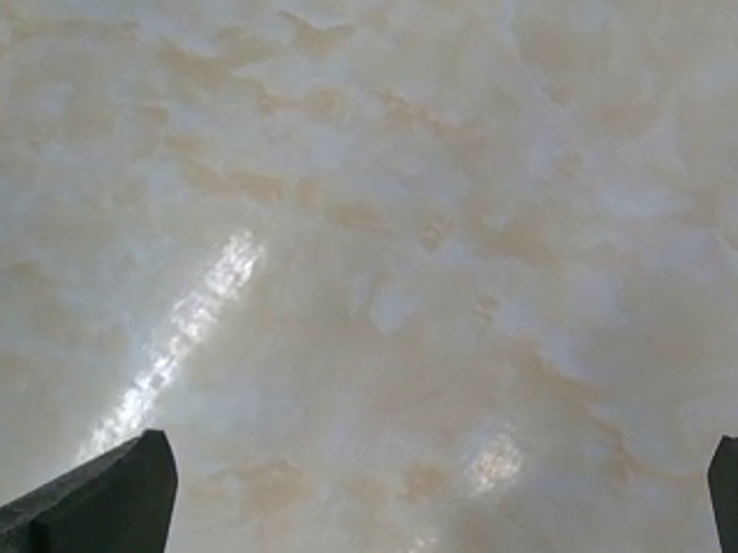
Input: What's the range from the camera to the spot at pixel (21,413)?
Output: 31.5 centimeters
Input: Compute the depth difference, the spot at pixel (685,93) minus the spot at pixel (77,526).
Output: 16.9 centimeters
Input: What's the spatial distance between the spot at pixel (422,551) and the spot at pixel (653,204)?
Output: 12.8 centimeters
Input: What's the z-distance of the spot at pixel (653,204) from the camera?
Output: 27.7 centimeters
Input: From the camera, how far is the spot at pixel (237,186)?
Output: 31.4 centimeters
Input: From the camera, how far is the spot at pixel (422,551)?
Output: 27.0 centimeters
